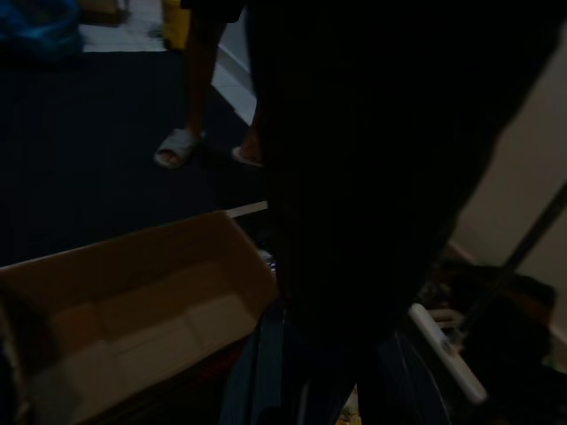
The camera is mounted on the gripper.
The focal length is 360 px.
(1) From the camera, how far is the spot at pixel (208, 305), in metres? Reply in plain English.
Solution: Depth: 0.817 m.
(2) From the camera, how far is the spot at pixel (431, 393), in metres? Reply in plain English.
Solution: Depth: 0.068 m.
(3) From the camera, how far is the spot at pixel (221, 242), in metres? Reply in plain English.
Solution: Depth: 0.860 m.
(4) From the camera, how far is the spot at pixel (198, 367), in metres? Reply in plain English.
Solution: Depth: 0.613 m.
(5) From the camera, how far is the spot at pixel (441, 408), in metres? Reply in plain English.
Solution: Depth: 0.067 m.
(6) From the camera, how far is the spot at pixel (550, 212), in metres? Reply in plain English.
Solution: Depth: 0.543 m.
